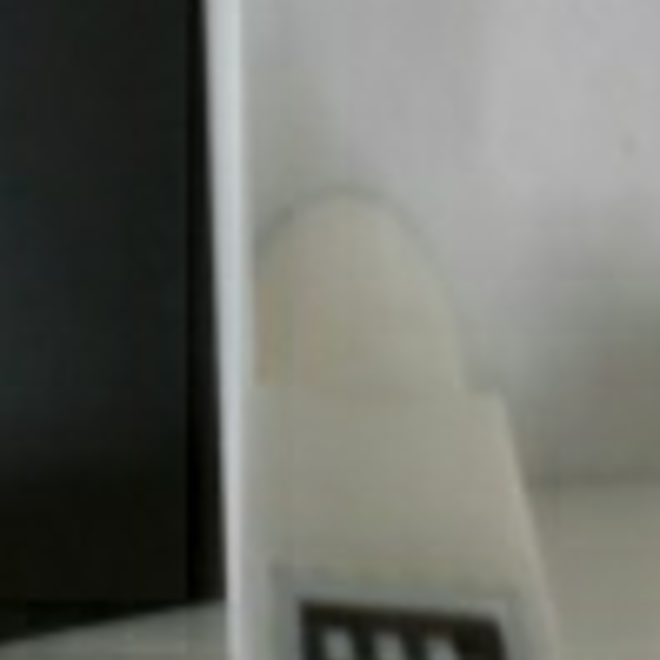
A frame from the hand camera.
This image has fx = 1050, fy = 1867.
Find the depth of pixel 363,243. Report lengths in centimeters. About 14.3cm
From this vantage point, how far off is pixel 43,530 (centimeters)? About 16.3cm
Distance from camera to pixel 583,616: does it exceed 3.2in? Yes
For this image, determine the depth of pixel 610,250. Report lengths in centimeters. About 15.3cm
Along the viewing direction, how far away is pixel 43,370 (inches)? About 6.1in
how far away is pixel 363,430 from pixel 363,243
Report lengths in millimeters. About 24mm
